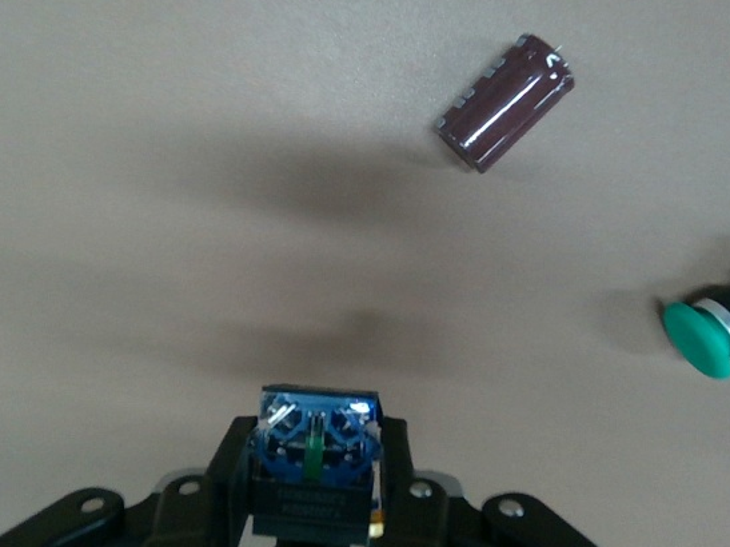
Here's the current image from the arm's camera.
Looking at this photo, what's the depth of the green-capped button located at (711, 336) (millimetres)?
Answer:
About 227mm
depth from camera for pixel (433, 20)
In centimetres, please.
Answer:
About 21.6cm
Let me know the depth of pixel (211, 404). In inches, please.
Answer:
About 10.8in
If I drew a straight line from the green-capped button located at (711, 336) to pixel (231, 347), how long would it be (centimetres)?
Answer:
About 22.2cm
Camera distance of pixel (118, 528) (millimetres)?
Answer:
About 109mm
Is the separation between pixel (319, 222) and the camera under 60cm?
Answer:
Yep
